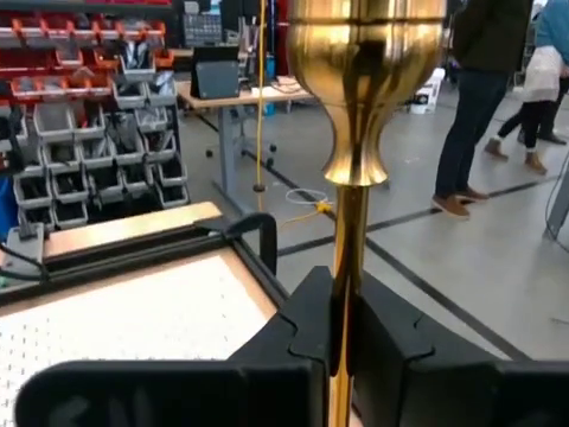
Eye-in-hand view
- camera range to point column 413, row 142 (metres): 3.93
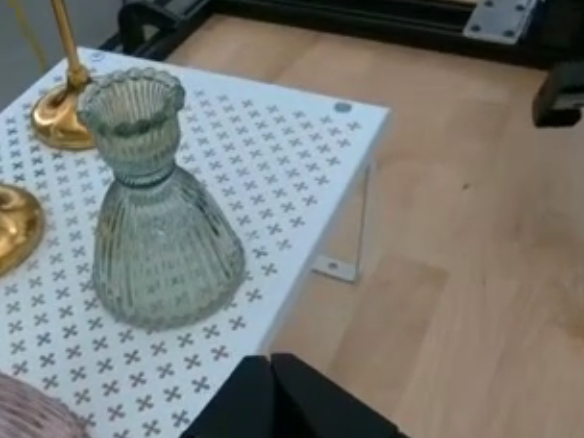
- camera range to point column 392, row 91 (metres): 0.62
